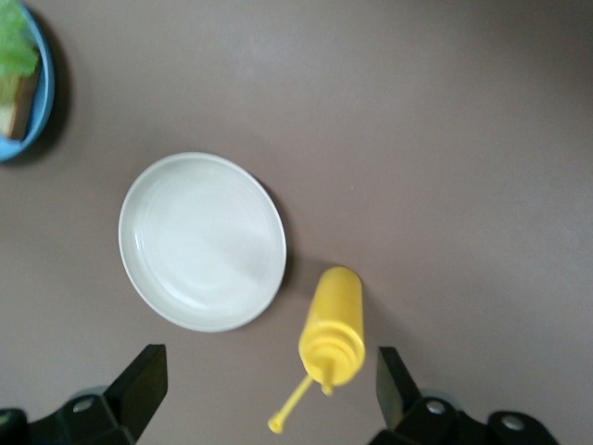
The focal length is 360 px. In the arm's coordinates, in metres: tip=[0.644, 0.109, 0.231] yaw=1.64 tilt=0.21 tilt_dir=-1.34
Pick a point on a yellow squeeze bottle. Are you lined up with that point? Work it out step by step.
Yellow squeeze bottle: pixel (332, 340)
Where the gripper would land: (329, 247)
Offset right in the image ≈ 0.018 m
Offset up in the image ≈ -0.034 m
Image right, in the arm's axes = (cos(yaw), sin(yaw)) = (cos(1.64), sin(1.64)) = (-0.069, 0.998)
Image up, in the arm's axes = (-sin(yaw), cos(yaw)) = (-0.998, -0.069)
Move = offset right × image right + offset up × image up = 0.018 × (-0.069, 0.998) + (-0.034) × (-0.998, -0.069) = (0.033, 0.020) m
New position = tip + move = (0.644, 0.109) + (0.033, 0.020) = (0.677, 0.129) m
Distance to move = √(0.033² + 0.020²) = 0.039 m
Lined up (within 0.02 m)? 0.039 ≥ 0.02, so no
